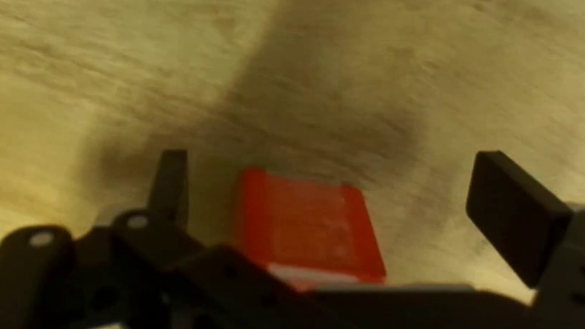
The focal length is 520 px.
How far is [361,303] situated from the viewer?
0.312 feet

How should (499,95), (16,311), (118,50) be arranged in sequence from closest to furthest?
(16,311) < (118,50) < (499,95)

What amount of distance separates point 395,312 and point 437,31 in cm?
10.0

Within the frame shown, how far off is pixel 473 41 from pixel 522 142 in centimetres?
3.9

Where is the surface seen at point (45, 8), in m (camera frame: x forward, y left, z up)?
(0.145, 0.073, 0.046)

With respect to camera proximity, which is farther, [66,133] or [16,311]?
[66,133]

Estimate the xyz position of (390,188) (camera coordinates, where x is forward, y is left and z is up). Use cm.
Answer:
(18.1, -3.2, -0.8)

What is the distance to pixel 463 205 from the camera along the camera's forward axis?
187mm

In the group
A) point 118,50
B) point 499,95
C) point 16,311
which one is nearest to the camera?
point 16,311

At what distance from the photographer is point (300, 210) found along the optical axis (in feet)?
0.523

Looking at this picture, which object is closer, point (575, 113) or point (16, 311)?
point (16, 311)

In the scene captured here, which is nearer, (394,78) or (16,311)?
(16,311)

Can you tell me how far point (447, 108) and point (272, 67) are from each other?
0.058m

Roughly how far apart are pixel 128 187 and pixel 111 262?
64 millimetres

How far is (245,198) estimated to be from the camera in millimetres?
161

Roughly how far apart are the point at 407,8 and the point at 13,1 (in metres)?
0.117

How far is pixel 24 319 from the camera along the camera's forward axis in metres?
0.082

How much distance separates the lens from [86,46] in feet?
0.495

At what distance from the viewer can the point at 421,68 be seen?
0.167 metres

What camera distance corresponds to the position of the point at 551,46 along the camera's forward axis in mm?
170

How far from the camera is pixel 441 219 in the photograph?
18.7 cm

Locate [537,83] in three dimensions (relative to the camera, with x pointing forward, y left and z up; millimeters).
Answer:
(174, -77, 26)

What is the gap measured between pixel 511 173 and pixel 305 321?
0.092m
